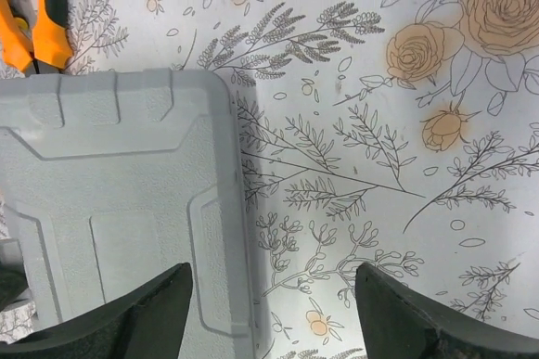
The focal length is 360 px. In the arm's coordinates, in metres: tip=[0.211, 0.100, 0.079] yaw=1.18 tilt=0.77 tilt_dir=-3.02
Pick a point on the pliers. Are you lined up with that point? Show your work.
Pliers: pixel (41, 55)
Spot straight below the gripper: (326, 234)
Offset right in the image ≈ -0.201 m
Offset up in the image ≈ 0.113 m
Image right, in the arm's axes = (cos(yaw), sin(yaw)) = (cos(1.18), sin(1.18)) = (0.381, 0.925)
Image up, in the arm's axes = (-sin(yaw), cos(yaw)) = (-0.925, 0.381)
Move = offset right × image right + offset up × image up = -0.201 × (0.381, 0.925) + 0.113 × (-0.925, 0.381) = (-0.181, -0.143) m
New position = tip + move = (0.211, 0.100) + (-0.181, -0.143) = (0.030, -0.043) m
Distance to move = √((-0.181)² + (-0.143)²) = 0.231 m
Lined up (within 0.02 m)? 0.231 ≥ 0.02, so no
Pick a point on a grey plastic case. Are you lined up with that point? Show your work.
Grey plastic case: pixel (117, 164)
Spot straight below the gripper: (326, 234)
Offset right in the image ≈ -0.085 m
Offset up in the image ≈ 0.042 m
Image right, in the arm's axes = (cos(yaw), sin(yaw)) = (cos(1.18), sin(1.18)) = (0.381, 0.925)
Image up, in the arm's axes = (-sin(yaw), cos(yaw)) = (-0.925, 0.381)
Move = offset right × image right + offset up × image up = -0.085 × (0.381, 0.925) + 0.042 × (-0.925, 0.381) = (-0.071, -0.063) m
New position = tip + move = (0.211, 0.100) + (-0.071, -0.063) = (0.140, 0.037) m
Distance to move = √((-0.071)² + (-0.063)²) = 0.095 m
Lined up (within 0.02 m)? 0.095 ≥ 0.02, so no
